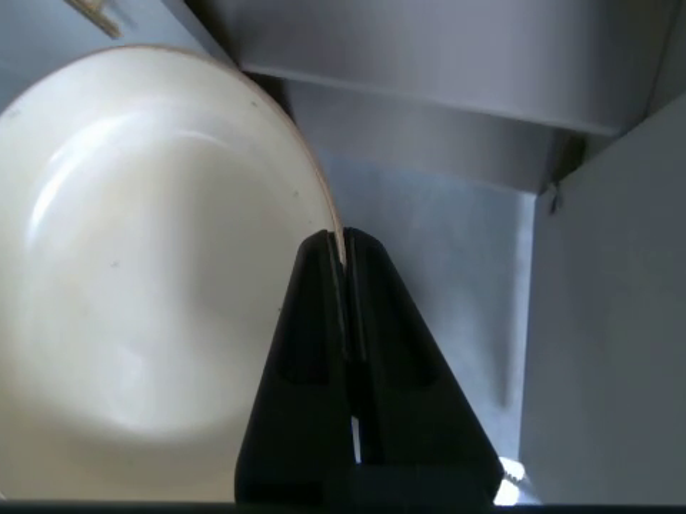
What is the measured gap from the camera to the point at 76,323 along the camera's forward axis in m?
0.158

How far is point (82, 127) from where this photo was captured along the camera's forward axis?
14.9cm

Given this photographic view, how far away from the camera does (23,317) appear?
0.509ft

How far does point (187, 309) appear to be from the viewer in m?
0.156

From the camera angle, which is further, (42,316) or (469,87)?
(469,87)

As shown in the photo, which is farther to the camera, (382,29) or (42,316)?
(382,29)

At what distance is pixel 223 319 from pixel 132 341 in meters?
0.036

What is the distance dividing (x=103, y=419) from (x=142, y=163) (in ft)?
0.292

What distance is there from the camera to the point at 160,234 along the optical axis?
157mm

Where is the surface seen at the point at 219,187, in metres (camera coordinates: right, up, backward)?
(-0.040, 0.023, -0.150)

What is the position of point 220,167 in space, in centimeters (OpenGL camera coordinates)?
(-4.0, 2.9, -14.9)

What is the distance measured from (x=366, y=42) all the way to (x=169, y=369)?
370 millimetres

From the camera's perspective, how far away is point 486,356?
0.793m

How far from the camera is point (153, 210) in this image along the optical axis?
0.157 m

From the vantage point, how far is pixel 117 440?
0.153m

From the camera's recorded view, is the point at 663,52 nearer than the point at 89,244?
No

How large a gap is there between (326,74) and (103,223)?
32.6cm

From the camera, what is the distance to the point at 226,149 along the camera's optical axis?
0.484 feet

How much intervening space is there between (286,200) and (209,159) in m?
0.032

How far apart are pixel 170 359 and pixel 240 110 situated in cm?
8.6

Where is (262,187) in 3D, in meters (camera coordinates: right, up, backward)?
(-0.025, 0.022, -0.145)
